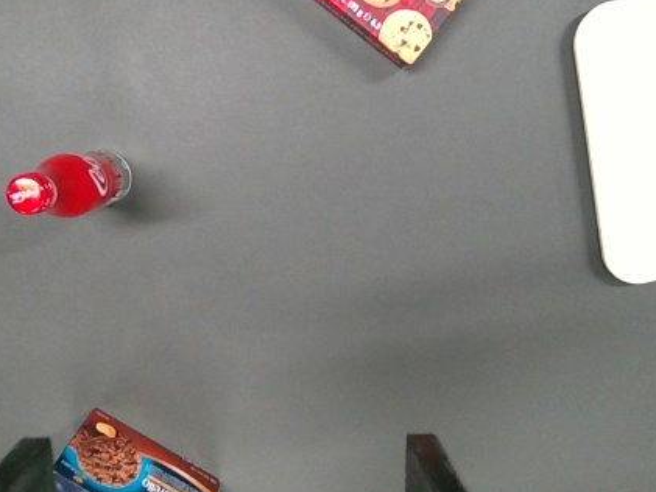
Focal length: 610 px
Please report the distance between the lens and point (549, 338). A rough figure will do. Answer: 63 cm, roughly.
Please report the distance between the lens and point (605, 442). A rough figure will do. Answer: 66 cm, roughly.
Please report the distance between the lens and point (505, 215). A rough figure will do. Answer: 61 cm, roughly.
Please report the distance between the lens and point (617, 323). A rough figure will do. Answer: 64 cm, roughly.
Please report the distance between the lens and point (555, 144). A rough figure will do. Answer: 60 cm, roughly.
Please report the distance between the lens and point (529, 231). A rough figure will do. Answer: 61 cm, roughly.
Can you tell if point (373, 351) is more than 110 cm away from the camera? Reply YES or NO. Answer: NO
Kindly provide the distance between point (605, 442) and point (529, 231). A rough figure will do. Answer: Just about 25 cm.
